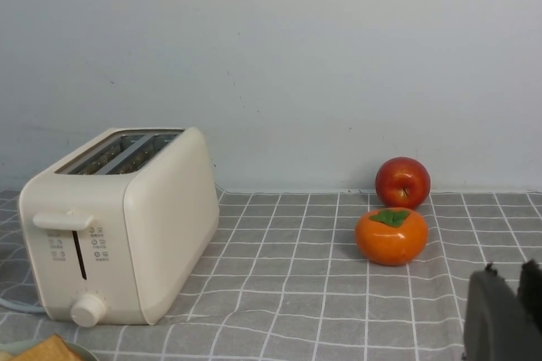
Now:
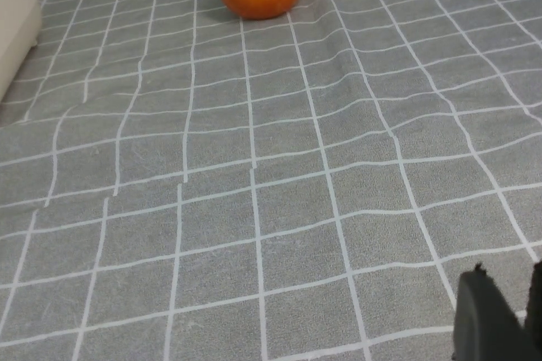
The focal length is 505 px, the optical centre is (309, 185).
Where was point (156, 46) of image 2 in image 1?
[298, 268]
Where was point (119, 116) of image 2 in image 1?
[263, 334]
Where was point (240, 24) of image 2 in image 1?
[367, 265]
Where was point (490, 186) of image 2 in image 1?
out of view
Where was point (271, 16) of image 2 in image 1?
[393, 265]
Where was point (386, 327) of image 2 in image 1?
out of view
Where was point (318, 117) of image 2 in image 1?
out of view
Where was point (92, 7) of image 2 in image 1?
[253, 217]
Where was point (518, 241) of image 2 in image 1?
out of view
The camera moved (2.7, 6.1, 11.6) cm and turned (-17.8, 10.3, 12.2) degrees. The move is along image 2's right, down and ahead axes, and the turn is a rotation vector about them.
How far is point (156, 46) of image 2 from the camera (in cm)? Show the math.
Same point in image 1: (298, 268)
Lens distortion: small
Corrected for the turn = (298, 268) rotated by (17.8, -10.3, -12.2) degrees = (207, 121)
Shift in y = 121 − 46 = 75 px
Pixels from centre = 121 − 185 = -64 px
Depth = (focal length × move down − pixels from centre × move ahead) / shift = (505 × 6.1 − (-64) × 11.6) / 75 = (3080.5 − (-742.4)) / 75 = 3822.9 / 75 = 51.0 cm
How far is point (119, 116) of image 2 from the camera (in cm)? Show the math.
Same point in image 1: (263, 334)
Lens distortion: small
Corrected for the turn = (263, 334) rotated by (17.8, -10.3, -12.2) degrees = (189, 191)
Shift in y = 191 − 116 = 75 px
Pixels from centre = 191 − 185 = 6 px
Depth = (focal length × move down − pixels from centre × move ahead) / shift = (505 × 6.1 − 6 × 11.6) / 75 = (3080.5 − 69.6) / 75 = 3010.9 / 75 = 40.1 cm
